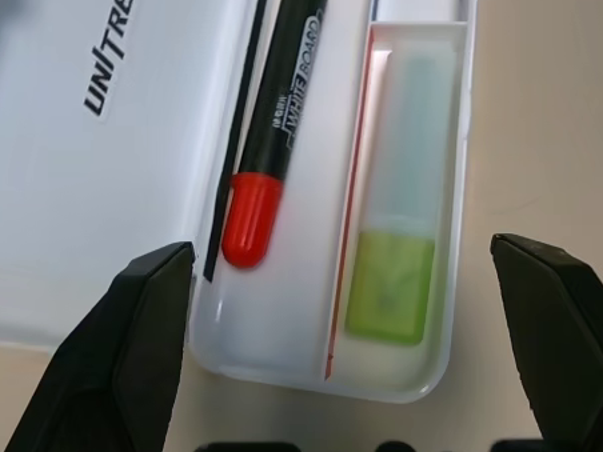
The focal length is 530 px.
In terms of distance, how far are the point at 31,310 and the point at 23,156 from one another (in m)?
0.041

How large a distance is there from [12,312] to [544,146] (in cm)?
17.8

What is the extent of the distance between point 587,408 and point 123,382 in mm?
72

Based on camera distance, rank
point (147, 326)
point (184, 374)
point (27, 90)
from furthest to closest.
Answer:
1. point (184, 374)
2. point (27, 90)
3. point (147, 326)

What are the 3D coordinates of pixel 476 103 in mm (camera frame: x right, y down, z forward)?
(66, -46, 198)

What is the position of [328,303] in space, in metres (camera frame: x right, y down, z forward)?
(0.009, 0.026, 0.180)

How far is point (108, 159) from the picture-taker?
0.531 feet

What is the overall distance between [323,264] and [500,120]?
0.278ft

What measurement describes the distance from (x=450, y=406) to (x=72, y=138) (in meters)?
0.141

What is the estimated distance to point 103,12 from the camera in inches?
6.46

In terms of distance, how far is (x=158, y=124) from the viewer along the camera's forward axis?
0.178m

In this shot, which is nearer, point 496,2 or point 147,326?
point 147,326

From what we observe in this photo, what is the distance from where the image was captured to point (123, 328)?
85 millimetres

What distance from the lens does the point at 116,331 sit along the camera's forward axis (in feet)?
0.278

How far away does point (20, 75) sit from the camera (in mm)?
142

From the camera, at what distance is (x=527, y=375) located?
10.3 cm

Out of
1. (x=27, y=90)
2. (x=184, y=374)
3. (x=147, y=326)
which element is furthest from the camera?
(x=184, y=374)

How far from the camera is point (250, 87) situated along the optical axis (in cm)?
20.5

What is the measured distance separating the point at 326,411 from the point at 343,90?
0.389ft

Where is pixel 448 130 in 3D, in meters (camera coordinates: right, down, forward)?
(0.054, -0.035, 0.193)

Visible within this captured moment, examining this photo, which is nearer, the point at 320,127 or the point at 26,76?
the point at 26,76

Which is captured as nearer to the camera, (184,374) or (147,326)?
(147,326)

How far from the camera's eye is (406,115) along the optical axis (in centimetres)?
19.7
